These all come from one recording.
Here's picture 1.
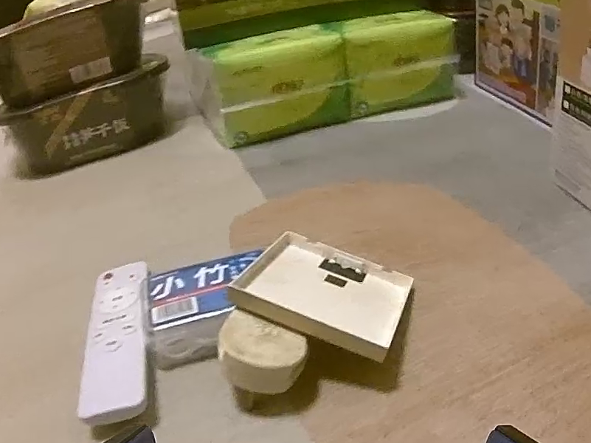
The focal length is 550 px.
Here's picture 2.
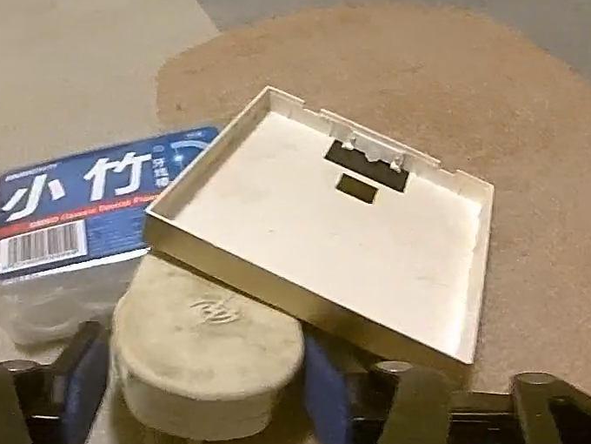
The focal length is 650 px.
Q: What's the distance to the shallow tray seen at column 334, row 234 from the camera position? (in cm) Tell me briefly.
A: Somewhere near 17.5 cm.
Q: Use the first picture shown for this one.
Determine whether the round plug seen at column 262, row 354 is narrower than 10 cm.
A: yep
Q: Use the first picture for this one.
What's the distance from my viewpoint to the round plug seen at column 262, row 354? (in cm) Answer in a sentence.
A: It's roughly 26.1 cm from the lens.
